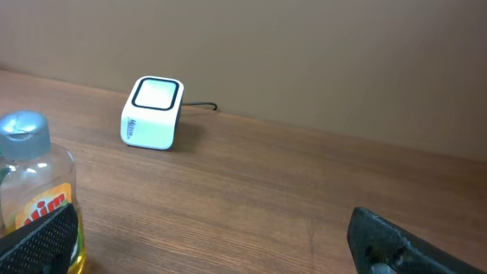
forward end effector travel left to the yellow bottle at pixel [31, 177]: 3in
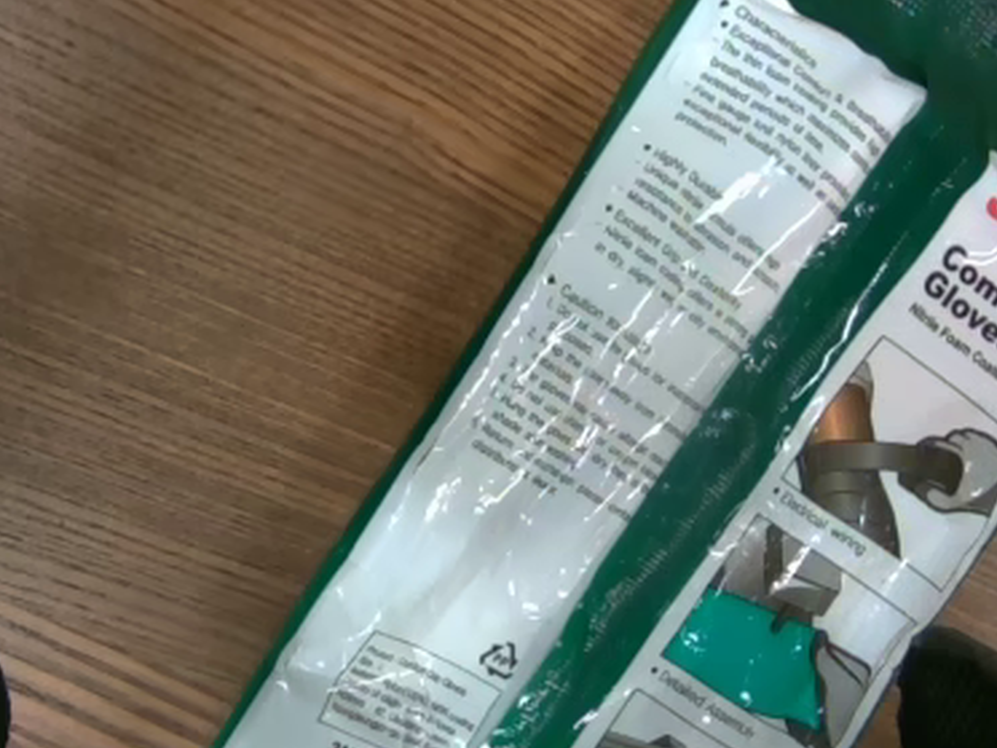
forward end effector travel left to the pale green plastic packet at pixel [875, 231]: 4in
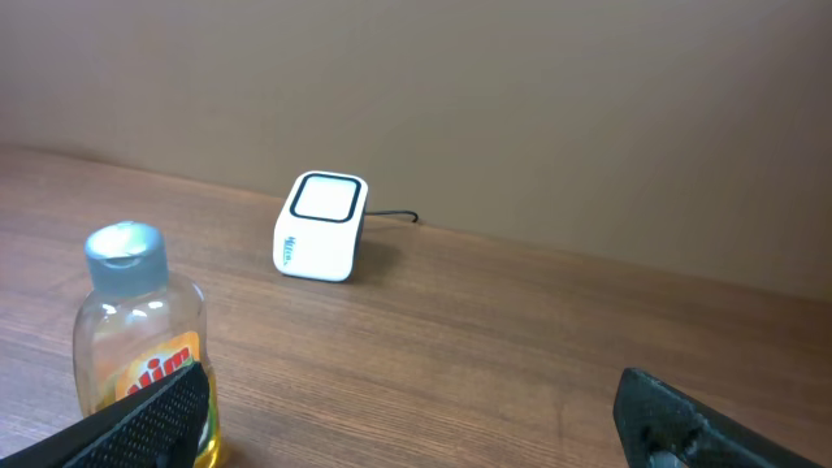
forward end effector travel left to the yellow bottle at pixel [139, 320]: 3in
